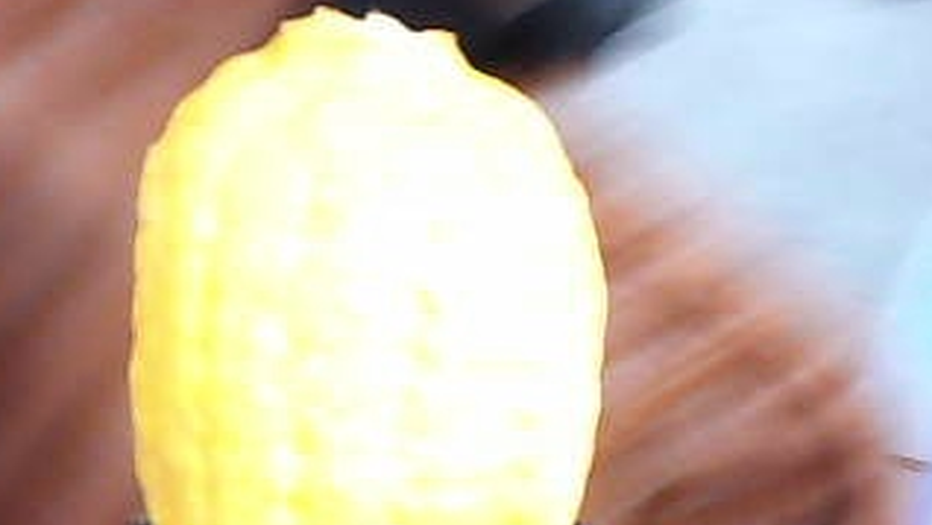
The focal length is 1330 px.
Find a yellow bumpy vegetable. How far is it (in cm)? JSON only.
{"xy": [370, 303], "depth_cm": 10.3}
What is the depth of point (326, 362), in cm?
10.4
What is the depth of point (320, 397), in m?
0.10
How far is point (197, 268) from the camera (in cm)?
10.6
